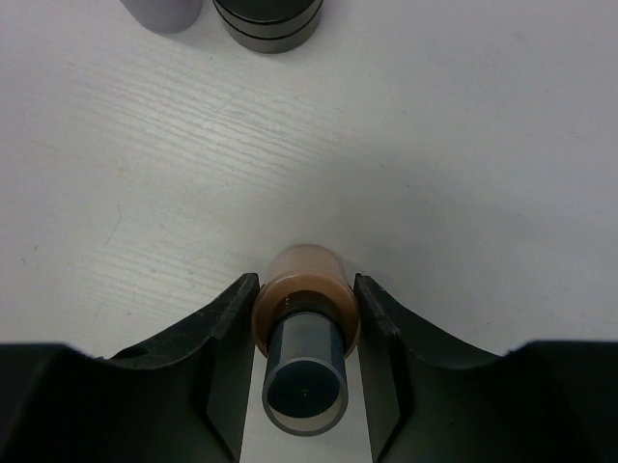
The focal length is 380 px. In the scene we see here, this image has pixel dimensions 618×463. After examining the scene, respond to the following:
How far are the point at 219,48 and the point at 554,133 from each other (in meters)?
0.154

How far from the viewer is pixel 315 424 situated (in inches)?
3.34

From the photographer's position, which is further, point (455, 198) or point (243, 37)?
point (455, 198)

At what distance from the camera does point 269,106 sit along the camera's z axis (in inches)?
6.53

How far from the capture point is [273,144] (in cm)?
16.8

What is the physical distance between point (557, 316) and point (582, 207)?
0.053 metres

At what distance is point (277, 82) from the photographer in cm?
16.5

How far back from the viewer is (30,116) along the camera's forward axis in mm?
163

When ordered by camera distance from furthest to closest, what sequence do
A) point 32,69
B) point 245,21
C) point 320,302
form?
point 32,69 → point 245,21 → point 320,302

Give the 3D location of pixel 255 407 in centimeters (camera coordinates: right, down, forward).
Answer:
(-0.9, 3.0, 6.4)

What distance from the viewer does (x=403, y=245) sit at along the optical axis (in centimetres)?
17.4

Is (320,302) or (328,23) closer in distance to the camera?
(320,302)

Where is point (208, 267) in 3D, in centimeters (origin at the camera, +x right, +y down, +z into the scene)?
(-4.4, 1.7, 17.3)

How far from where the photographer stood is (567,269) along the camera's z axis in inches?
7.01

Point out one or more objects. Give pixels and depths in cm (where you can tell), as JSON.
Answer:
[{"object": "black jar", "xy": [268, 24], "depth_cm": 13.5}, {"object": "grey bottle", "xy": [164, 11]}, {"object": "white counter", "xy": [463, 146], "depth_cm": 17.0}, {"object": "tan bottle", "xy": [301, 313], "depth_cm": 10.3}]

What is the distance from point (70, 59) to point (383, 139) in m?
0.140

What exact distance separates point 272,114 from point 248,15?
42 millimetres

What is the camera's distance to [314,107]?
16.6cm
